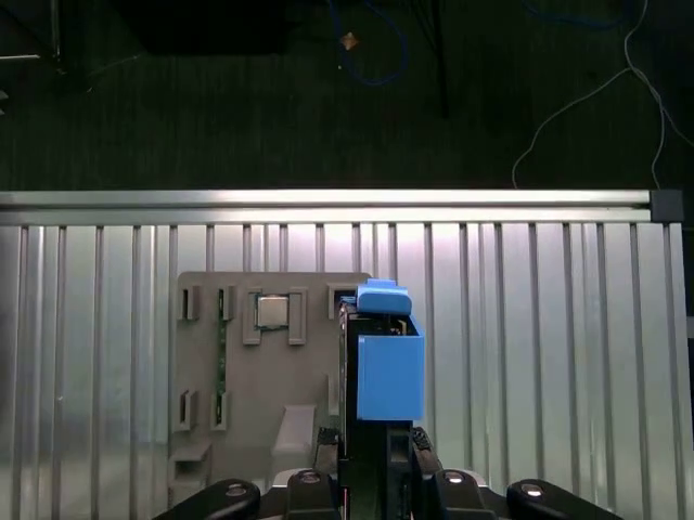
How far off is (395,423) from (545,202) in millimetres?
426

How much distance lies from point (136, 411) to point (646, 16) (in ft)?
5.895

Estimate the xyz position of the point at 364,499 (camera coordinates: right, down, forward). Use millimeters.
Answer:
(5, 72, 130)

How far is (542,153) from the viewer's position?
4.382ft

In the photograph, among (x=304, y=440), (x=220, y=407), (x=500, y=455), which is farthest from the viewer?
(x=500, y=455)

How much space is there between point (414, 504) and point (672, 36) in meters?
1.824

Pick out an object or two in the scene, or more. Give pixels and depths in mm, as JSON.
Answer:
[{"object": "disk", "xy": [378, 363], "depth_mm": 125}]

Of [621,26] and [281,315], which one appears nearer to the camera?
[281,315]

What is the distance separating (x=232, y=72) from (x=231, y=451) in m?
1.184

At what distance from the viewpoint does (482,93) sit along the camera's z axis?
4.387 ft

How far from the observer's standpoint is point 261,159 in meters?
1.290

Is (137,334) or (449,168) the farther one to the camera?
(449,168)

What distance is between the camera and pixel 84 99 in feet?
4.206

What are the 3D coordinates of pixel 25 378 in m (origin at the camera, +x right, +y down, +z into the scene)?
(-0.338, 0.120, 0.446)

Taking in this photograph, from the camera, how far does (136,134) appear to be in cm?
128.2

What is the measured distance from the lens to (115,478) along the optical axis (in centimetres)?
44.5

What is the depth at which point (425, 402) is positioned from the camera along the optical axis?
46.3 centimetres

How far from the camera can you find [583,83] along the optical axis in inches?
53.48
